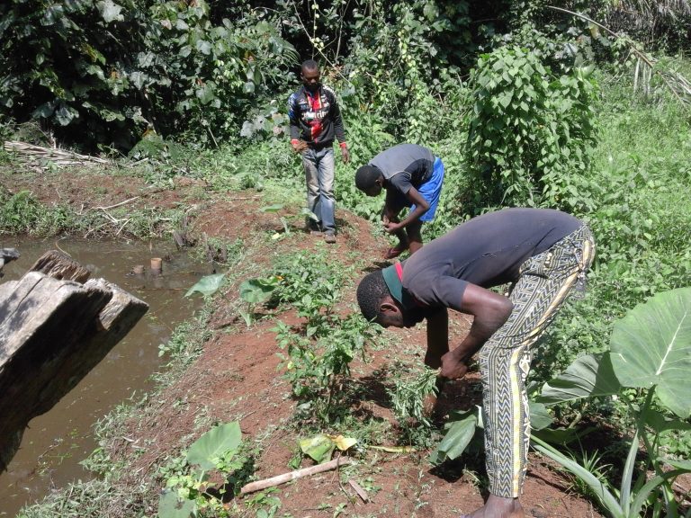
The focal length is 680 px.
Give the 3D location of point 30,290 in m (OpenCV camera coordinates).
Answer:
(-0.77, 0.08, 1.64)

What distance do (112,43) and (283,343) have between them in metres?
7.96

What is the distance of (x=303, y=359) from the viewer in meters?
3.85

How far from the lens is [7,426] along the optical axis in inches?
68.4

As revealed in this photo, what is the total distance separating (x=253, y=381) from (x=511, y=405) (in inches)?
86.0

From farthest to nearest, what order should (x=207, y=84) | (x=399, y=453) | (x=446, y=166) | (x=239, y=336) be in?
(x=207, y=84) > (x=446, y=166) > (x=239, y=336) > (x=399, y=453)

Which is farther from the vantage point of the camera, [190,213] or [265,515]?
[190,213]

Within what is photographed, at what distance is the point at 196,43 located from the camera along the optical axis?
1027 centimetres

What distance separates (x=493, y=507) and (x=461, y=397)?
4.25 feet

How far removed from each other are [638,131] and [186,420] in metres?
7.29

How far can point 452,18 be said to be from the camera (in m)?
10.9

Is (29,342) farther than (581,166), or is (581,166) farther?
(581,166)

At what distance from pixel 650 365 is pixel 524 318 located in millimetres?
544

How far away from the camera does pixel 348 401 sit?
13.0 ft

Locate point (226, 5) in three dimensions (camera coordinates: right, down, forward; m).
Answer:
(-2.10, -4.46, 11.90)

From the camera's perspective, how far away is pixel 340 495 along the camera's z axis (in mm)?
3322

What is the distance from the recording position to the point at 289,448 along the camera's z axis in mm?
3748

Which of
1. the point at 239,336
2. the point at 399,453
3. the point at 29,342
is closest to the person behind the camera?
the point at 29,342

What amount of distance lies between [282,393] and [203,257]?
365cm

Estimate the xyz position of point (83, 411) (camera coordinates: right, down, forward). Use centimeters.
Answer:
(-194, 113, 500)

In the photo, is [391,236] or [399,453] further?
[391,236]

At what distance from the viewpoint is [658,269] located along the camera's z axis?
5.42 metres

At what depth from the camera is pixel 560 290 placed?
2969mm
